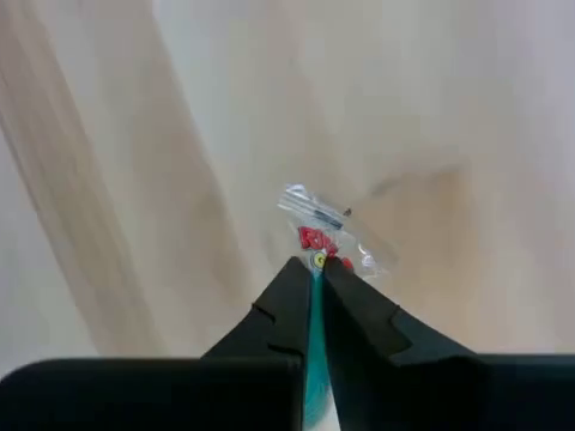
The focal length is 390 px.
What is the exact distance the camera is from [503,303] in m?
0.14

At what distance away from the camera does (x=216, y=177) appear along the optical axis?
150mm

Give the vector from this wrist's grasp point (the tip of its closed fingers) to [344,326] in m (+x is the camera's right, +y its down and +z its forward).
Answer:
(0.002, 0.004, -0.030)

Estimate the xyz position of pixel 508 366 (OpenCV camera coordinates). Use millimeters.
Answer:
(21, 14, 36)

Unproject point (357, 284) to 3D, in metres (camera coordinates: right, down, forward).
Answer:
(0.016, 0.015, 0.088)

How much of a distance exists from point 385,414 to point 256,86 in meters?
0.12

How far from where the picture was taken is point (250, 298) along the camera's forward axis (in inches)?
6.01

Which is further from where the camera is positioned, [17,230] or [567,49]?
[17,230]

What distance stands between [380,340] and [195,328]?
0.355ft

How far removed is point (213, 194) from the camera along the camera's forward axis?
5.92 inches

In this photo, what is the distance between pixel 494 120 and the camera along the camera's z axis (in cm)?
14.0

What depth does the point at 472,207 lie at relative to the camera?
0.14 m

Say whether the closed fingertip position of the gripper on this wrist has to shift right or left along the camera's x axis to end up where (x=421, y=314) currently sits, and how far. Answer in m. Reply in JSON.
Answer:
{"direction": "right", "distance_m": 0.041}

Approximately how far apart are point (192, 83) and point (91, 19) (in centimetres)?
4.7

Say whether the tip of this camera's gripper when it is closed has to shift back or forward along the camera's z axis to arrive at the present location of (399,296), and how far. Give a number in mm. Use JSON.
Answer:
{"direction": "forward", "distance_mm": 39}

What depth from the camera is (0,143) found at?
0.512ft

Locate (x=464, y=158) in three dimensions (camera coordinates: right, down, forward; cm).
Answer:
(6.4, -2.1, 14.2)

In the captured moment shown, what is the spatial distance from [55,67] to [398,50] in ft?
0.43

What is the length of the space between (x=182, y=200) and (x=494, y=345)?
131mm

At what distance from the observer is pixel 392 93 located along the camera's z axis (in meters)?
0.14

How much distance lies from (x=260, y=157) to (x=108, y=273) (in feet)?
0.26

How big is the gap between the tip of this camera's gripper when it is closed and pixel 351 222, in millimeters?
44

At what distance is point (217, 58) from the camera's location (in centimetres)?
14.6

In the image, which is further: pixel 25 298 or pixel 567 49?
pixel 25 298
